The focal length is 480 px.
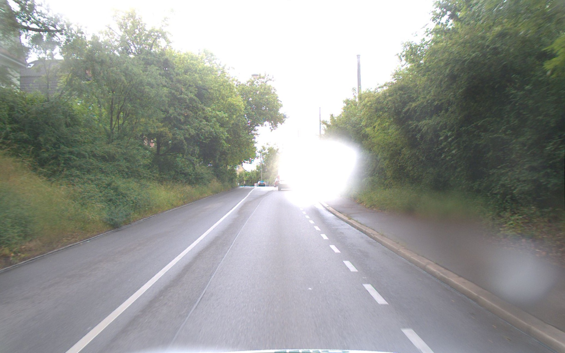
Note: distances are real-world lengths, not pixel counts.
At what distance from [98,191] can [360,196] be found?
45.2ft

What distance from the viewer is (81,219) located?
14.0 m

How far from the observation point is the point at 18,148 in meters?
16.6

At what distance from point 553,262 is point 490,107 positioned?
14.2 ft

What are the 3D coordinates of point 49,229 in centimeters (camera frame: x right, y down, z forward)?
(-593, 133, 1187)

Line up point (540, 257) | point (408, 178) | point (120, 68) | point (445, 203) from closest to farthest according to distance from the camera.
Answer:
point (540, 257) < point (445, 203) < point (408, 178) < point (120, 68)

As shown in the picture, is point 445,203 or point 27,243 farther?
point 445,203

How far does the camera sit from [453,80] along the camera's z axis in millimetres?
10131

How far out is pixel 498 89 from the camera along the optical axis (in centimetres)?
978

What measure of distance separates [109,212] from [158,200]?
305 inches

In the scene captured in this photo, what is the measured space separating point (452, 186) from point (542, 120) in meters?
5.69

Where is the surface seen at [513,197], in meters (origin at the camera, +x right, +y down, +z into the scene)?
(4.93, 0.50, 10.33)

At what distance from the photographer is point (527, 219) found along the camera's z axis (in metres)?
9.37

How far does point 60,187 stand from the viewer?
14.5m

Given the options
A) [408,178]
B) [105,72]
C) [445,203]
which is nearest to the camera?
[445,203]

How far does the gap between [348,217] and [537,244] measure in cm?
787

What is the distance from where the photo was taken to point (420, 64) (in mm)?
12241

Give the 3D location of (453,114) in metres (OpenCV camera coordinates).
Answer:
(4.14, -1.39, 11.80)

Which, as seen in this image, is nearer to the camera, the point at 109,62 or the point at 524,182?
the point at 524,182

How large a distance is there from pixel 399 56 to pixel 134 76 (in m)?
12.8

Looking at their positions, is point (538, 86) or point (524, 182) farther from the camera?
point (524, 182)

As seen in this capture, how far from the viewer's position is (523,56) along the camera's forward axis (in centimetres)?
884

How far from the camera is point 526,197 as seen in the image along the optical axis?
33.1 ft
